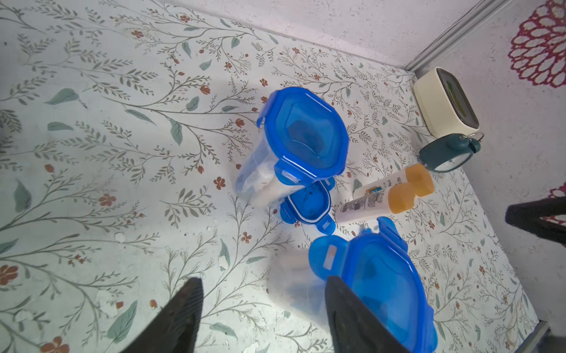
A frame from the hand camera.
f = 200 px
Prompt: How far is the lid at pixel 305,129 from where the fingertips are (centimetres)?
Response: roughly 13.7 centimetres

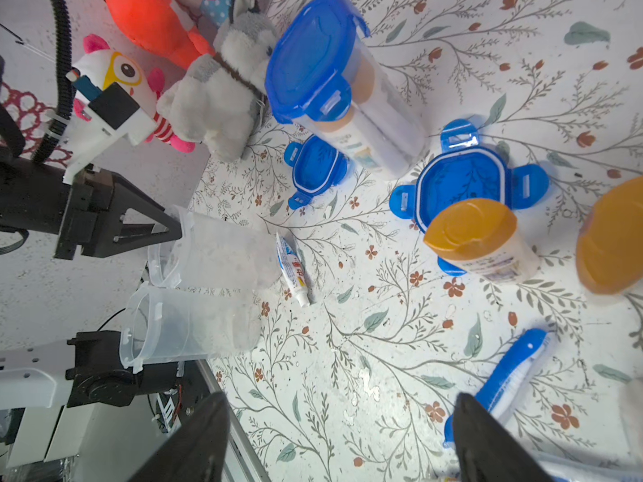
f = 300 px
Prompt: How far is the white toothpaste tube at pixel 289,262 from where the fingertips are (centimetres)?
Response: roughly 29.6 centimetres

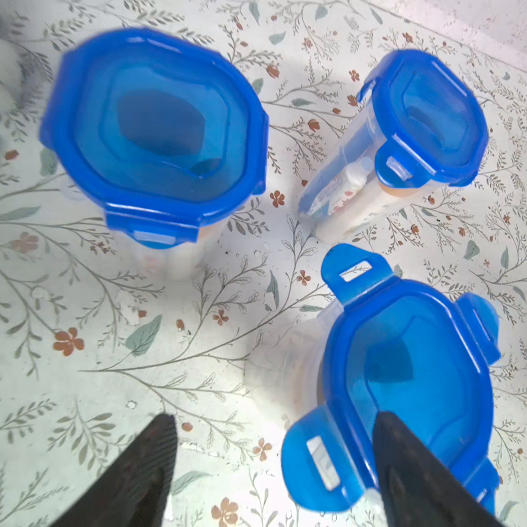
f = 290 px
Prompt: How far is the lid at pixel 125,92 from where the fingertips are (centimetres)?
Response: roughly 13.8 centimetres

